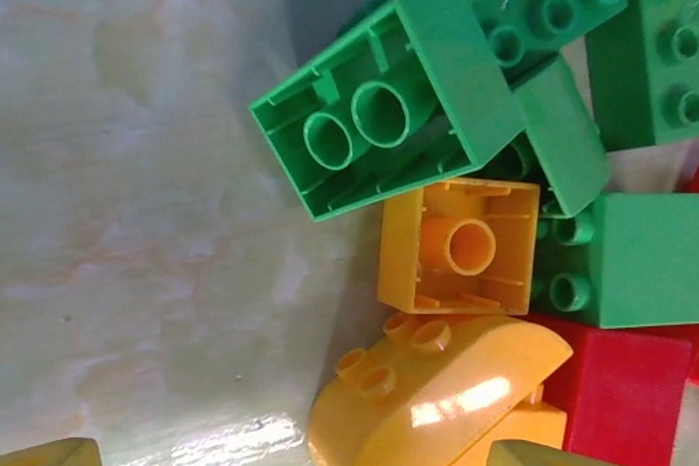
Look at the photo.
If objects are stored in an array ordered by image column, with index 0 at the left, which gets index 0: the red brick seen at (x=629, y=395) or the tipped green brick seen at (x=389, y=93)?
Answer: the tipped green brick
If a box is put right beside the red brick seen at (x=629, y=395) on its right-hand side in the picture, is it horizontally closer to the curved orange brick seen at (x=431, y=409) than the red brick seen at (x=629, y=395) is?
Answer: no
If this image were a map with north pointing up, which of the square orange brick seen at (x=458, y=244) or the red brick seen at (x=629, y=395) would lie further north?
Answer: the square orange brick
If you crop this photo from the bottom edge upward, is the curved orange brick seen at (x=431, y=409) the last of the two to be cut away, compared with the tipped green brick seen at (x=389, y=93)?
Answer: no
If objects were handed over in order from the top of the image to the bottom, which of the square orange brick seen at (x=458, y=244) or the tipped green brick seen at (x=389, y=93) would be handed over last?
Answer: the square orange brick
Which half of the photo should I crop off to remove the square orange brick seen at (x=458, y=244), right or left?
Answer: right
